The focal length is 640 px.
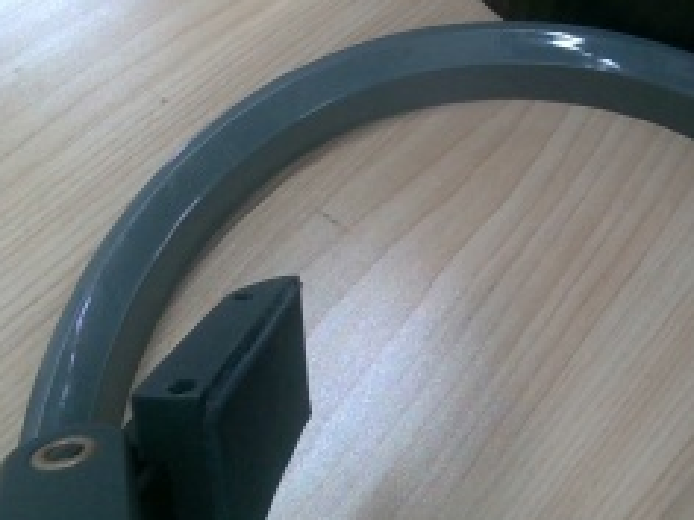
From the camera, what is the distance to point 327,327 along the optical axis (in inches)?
7.10

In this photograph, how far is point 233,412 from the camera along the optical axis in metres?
0.078

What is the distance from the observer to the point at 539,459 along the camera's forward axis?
0.157 metres

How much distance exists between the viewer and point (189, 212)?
18.6 centimetres

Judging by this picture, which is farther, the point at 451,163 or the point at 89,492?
the point at 451,163

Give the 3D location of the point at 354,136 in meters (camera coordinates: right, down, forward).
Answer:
(0.003, -0.040, 0.211)

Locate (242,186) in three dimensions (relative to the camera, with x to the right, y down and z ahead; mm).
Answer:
(-30, -21, 198)

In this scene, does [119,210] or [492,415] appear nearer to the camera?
[492,415]

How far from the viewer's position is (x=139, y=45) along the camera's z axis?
237 millimetres

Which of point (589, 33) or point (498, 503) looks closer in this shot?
point (498, 503)

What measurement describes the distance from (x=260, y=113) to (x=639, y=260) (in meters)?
0.121

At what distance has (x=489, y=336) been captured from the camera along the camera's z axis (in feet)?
0.572

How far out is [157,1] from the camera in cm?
24.7

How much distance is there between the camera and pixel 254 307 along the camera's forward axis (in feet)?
0.315

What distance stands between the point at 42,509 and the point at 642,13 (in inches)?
8.01

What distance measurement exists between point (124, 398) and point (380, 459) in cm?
6.7

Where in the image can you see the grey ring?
(521, 74)

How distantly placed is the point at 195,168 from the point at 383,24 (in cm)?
9.3
